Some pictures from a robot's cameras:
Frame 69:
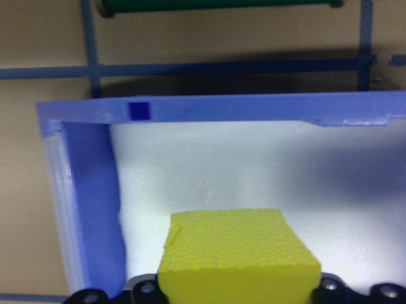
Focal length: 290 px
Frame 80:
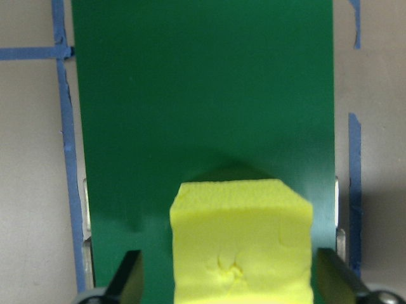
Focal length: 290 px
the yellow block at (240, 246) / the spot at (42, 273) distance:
21.5 cm
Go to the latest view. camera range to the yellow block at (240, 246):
13.3 cm
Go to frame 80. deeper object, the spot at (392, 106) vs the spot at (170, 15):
the spot at (392, 106)
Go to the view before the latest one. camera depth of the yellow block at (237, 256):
12.0 cm
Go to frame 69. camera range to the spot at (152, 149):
24.8 cm
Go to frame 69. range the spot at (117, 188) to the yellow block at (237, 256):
17.0 cm
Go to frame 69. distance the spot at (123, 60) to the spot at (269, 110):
18.0 cm
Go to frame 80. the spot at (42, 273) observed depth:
26.0 cm
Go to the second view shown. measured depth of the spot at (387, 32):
23.7 cm
